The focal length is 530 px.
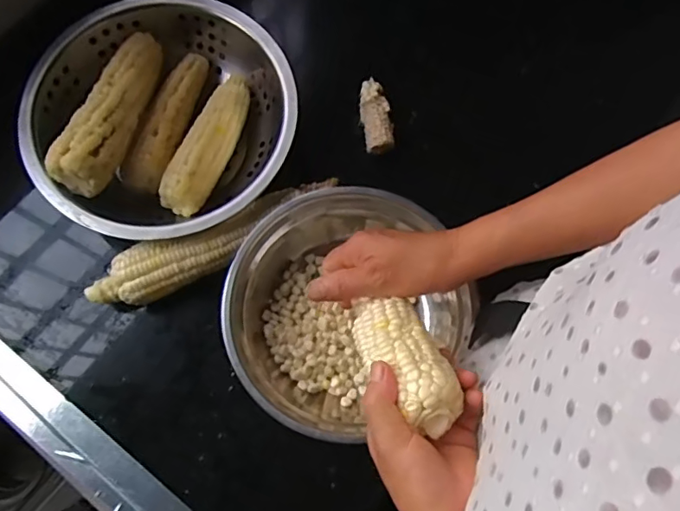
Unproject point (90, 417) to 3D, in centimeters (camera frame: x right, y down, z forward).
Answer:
(-24.2, 15.7, 50.9)

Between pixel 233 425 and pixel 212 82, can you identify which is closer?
pixel 233 425

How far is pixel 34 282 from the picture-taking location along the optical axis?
1.790 feet

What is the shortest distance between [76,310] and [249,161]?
23.7 centimetres

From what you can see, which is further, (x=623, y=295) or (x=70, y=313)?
(x=70, y=313)

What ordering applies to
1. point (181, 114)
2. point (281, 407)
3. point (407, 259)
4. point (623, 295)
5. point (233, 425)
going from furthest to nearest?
point (181, 114), point (233, 425), point (281, 407), point (407, 259), point (623, 295)

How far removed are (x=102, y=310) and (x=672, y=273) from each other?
509 millimetres

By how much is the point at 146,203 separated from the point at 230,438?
0.850 ft

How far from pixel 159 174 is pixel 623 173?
0.421 meters

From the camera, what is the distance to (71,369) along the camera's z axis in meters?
0.519

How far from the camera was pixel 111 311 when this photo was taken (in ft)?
1.764

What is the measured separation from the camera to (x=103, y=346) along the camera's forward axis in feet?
1.731

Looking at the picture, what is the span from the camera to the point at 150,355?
52.5 cm

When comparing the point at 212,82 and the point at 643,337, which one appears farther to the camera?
the point at 212,82

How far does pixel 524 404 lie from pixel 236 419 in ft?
1.083

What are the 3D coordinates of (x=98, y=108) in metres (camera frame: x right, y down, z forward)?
(-0.234, -0.142, 0.510)

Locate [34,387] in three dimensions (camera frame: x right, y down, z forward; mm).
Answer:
(-299, 129, 515)

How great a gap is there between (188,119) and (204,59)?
3.07 inches

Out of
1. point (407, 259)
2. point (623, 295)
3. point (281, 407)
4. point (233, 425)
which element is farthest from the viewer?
point (233, 425)

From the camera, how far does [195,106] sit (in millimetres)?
580

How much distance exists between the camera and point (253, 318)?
52.2 cm

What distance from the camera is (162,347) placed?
1.734 ft

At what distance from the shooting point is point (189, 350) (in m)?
0.531
